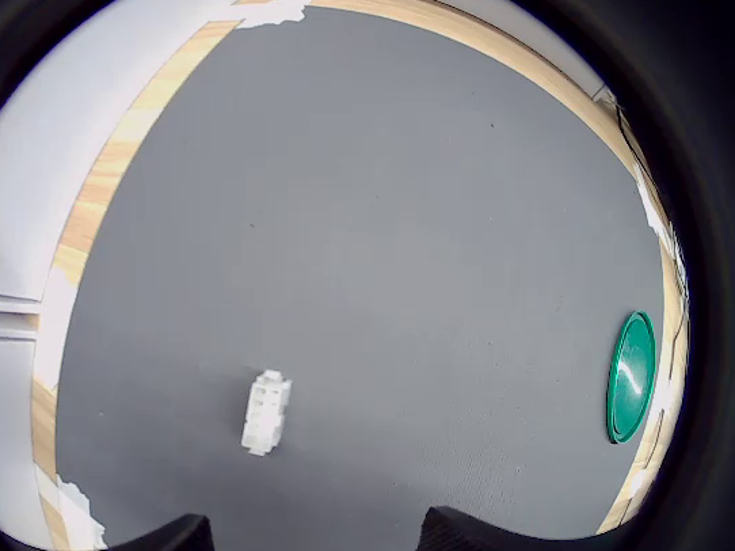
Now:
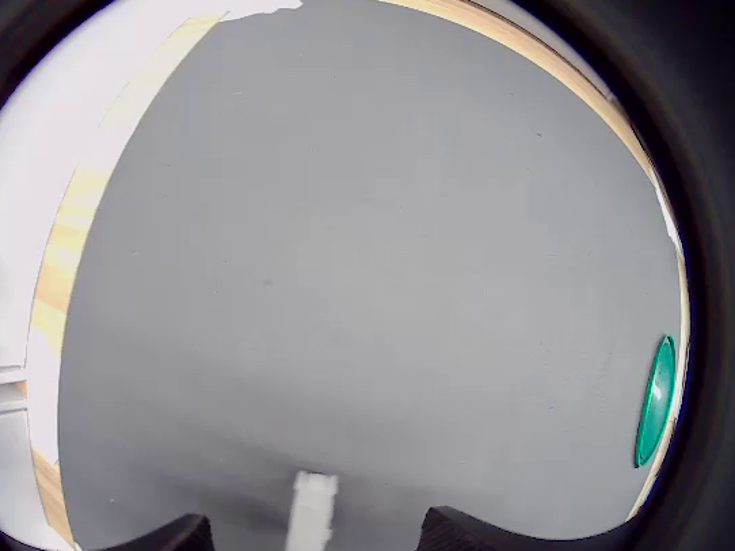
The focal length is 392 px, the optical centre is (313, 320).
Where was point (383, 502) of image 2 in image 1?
[336, 416]
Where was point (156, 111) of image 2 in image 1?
[179, 101]
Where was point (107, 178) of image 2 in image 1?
[135, 150]
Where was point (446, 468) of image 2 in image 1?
[392, 391]
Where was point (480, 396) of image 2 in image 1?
[421, 330]
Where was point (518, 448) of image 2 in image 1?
[461, 384]
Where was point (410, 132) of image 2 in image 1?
[375, 126]
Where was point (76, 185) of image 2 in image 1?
[107, 154]
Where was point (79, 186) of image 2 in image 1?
[109, 155]
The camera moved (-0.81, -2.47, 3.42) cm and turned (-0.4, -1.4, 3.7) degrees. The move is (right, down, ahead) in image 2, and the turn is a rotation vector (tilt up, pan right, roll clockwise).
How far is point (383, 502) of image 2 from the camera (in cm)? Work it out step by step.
Same point in image 1: (336, 416)
Lens distortion: too large to triangulate
Depth by eye ≈ 11.0 cm
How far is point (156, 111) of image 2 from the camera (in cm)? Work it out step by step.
Same point in image 1: (179, 101)
Lens distortion: too large to triangulate
Depth by eye ≈ 12.7 cm
